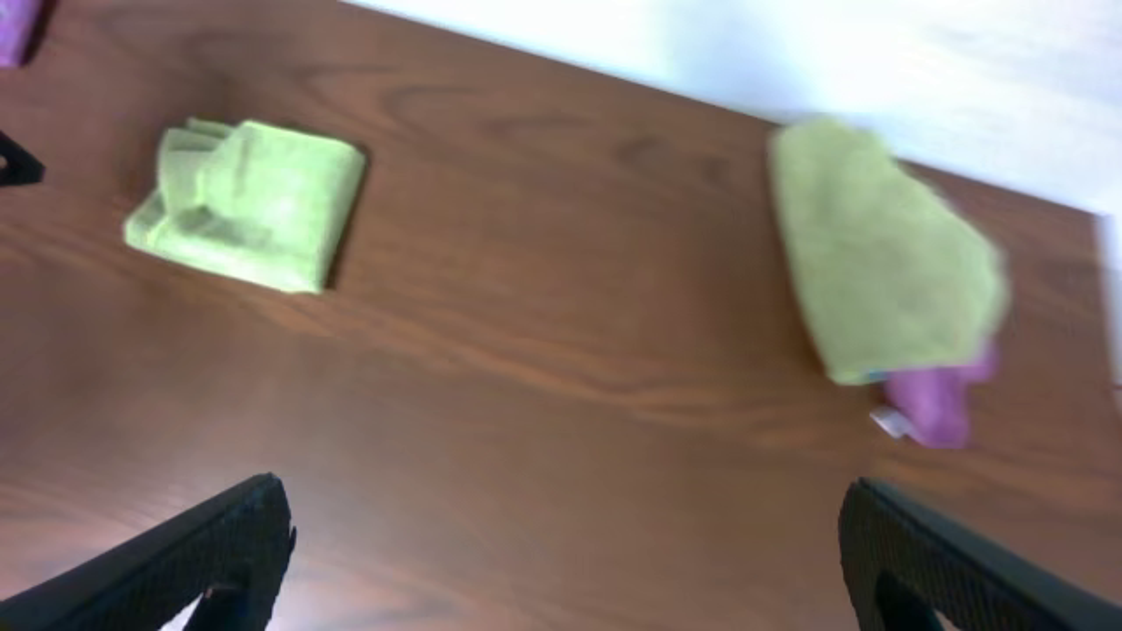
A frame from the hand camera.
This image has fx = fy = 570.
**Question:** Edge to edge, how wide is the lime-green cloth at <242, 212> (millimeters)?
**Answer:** ~154 mm

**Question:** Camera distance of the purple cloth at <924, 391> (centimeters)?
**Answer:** ~50.7 cm

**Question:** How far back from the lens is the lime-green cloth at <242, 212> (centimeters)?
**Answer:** ~48.6 cm

